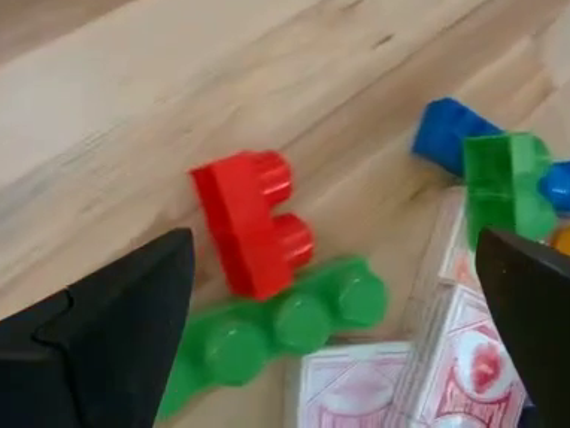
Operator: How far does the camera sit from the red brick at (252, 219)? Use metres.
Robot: Roughly 0.209 metres from the viewpoint.
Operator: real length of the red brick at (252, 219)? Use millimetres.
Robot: It measures roughly 63 millimetres.
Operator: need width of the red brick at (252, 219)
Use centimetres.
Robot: Just about 3.8 centimetres.
